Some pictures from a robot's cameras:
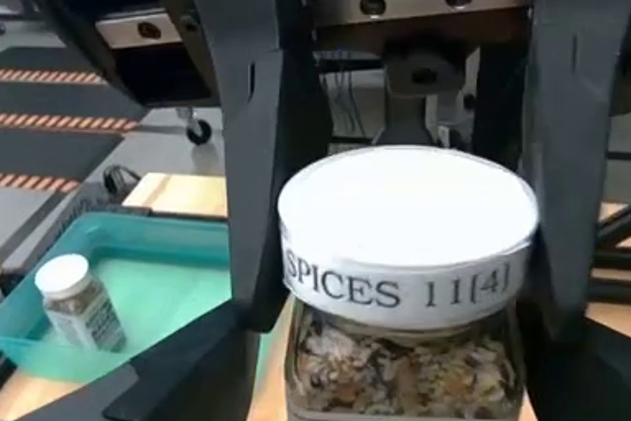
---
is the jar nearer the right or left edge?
left
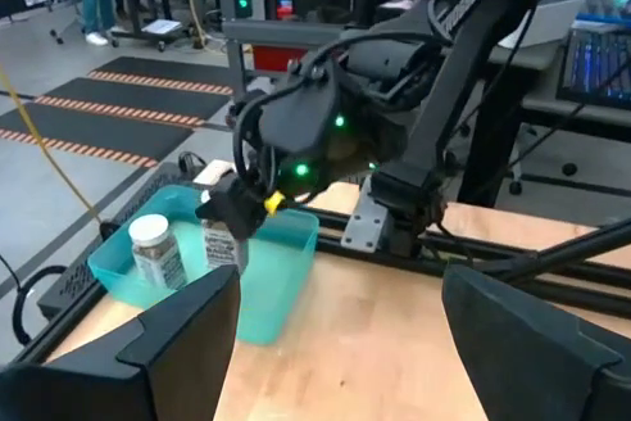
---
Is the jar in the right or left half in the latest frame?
left
